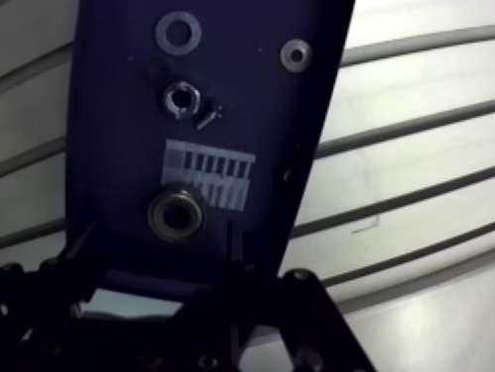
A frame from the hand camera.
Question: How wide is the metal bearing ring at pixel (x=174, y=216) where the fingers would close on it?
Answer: 3.1 centimetres

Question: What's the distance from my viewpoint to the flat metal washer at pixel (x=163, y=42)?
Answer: 17.9 centimetres

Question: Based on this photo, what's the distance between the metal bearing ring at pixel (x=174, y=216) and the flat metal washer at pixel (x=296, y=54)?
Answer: 11.4 centimetres

